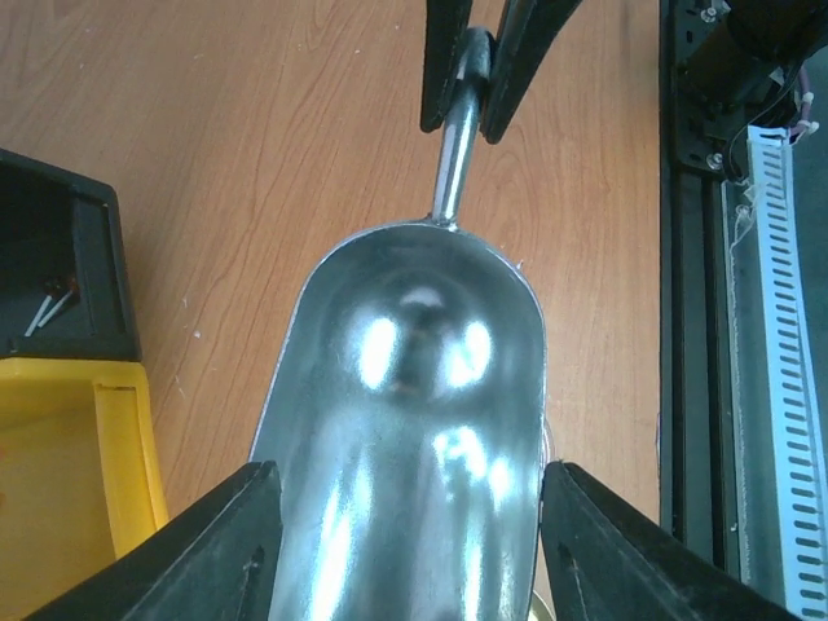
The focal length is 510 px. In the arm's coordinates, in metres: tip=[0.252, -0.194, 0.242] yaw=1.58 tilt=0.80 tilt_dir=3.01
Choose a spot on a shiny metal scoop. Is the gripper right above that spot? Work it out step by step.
Shiny metal scoop: pixel (401, 427)
Going straight down, the gripper lands at: (393, 497)
Gap right in the picture ≈ 0.002 m
Gap up in the picture ≈ 0.017 m
Picture right, in the arm's axes = (cos(yaw), sin(yaw)) = (cos(1.58), sin(1.58)) = (-0.009, 1.000)
Picture up, in the arm's axes = (-sin(yaw), cos(yaw)) = (-1.000, -0.009)
Move = gap right × picture right + gap up × picture up = 0.002 × (-0.009, 1.000) + 0.017 × (-1.000, -0.009) = (-0.017, 0.002) m
New position = tip + move = (0.252, -0.194) + (-0.017, 0.002) = (0.235, -0.192) m
Length of the move = √((-0.017)² + 0.002²) = 0.017 m
Lined up (within 0.02 m)? 0.017 < 0.02, so yes
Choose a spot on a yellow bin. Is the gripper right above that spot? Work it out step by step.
Yellow bin: pixel (82, 494)
Going straight down, the gripper lands at: (393, 497)
Gap right in the picture ≈ -0.157 m
Gap up in the picture ≈ 0.000 m
Picture right, in the arm's axes = (cos(yaw), sin(yaw)) = (cos(1.58), sin(1.58)) = (-0.009, 1.000)
Picture up, in the arm's axes = (-sin(yaw), cos(yaw)) = (-1.000, -0.009)
Move = gap right × picture right + gap up × picture up = -0.157 × (-0.009, 1.000) + 0.000 × (-1.000, -0.009) = (0.001, -0.157) m
New position = tip + move = (0.252, -0.194) + (0.001, -0.157) = (0.253, -0.351) m
Length of the move = √(0.001² + (-0.157)²) = 0.157 m
Lined up (within 0.02 m)? 0.157 ≥ 0.02, so no
